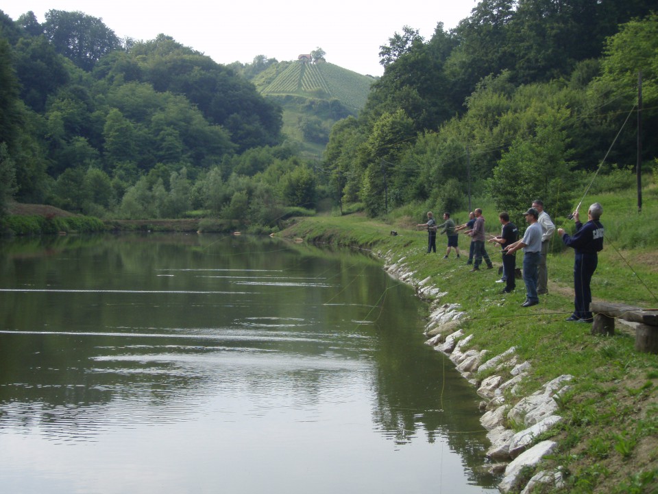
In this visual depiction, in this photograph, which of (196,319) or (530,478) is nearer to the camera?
(530,478)

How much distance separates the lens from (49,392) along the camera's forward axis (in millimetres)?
11570

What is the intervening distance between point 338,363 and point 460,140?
153ft

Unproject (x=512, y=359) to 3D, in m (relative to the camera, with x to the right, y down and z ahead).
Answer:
(3.19, 1.96, 11.55)

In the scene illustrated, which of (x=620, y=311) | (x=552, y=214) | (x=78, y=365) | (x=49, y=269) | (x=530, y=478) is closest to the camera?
(x=530, y=478)

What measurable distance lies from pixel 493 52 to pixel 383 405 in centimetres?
7257

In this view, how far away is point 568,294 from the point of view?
15.3m

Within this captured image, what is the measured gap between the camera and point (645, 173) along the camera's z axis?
45.7 metres

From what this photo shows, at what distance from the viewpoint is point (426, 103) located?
75.1 metres

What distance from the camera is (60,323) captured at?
18094 mm

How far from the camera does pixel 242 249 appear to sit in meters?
50.9

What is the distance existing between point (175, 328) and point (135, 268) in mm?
18489

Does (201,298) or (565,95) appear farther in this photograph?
(565,95)

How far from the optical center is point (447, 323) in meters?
16.2

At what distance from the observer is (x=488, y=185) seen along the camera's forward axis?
1237 inches

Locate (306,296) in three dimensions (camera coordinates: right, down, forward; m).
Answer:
(-0.81, 1.78, 24.11)

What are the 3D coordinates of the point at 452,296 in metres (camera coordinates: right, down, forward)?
(3.56, 1.44, 19.17)

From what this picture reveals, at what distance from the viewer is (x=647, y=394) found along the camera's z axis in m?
7.42

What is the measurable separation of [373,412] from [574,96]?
4866 cm

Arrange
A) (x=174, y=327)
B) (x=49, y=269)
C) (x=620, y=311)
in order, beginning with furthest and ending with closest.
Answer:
(x=49, y=269) → (x=174, y=327) → (x=620, y=311)

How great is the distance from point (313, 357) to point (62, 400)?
5.25 m

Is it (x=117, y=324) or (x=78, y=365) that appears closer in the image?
(x=78, y=365)

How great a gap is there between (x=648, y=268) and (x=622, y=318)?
35.3ft
